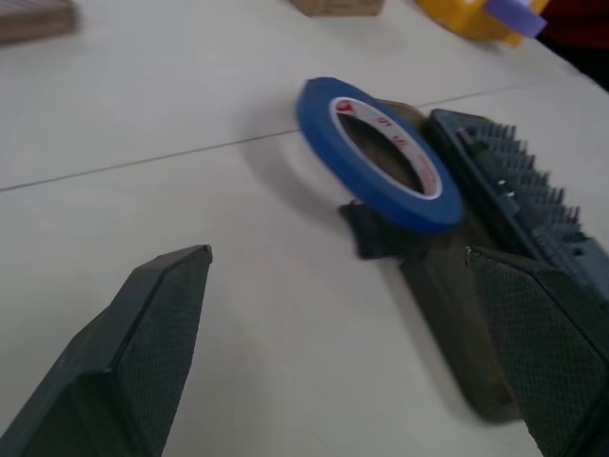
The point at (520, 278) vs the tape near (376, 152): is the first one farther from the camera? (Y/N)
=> N
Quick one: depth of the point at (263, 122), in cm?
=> approx. 22.4 centimeters
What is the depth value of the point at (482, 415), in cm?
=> approx. 15.3 centimeters
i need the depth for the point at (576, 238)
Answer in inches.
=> approx. 9.2 inches
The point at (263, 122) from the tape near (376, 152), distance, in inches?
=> approx. 2.9 inches
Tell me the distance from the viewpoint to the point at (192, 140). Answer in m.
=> approx. 0.194 meters
